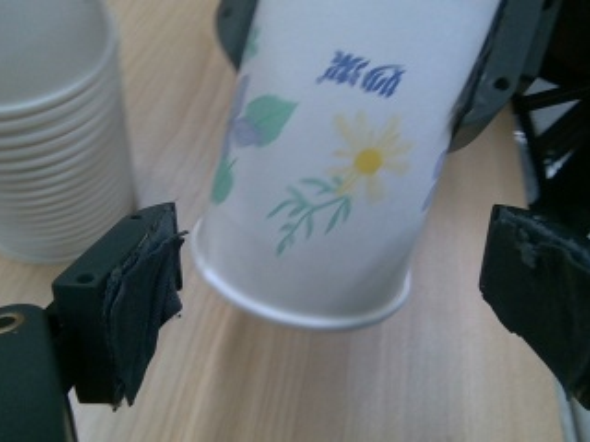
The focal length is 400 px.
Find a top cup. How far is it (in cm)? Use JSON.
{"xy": [2, 58], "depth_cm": 9.7}
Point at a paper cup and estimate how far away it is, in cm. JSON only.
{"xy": [358, 65], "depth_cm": 8.4}
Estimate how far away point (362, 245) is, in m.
0.099
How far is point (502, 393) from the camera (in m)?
0.199
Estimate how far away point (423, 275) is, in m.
0.225
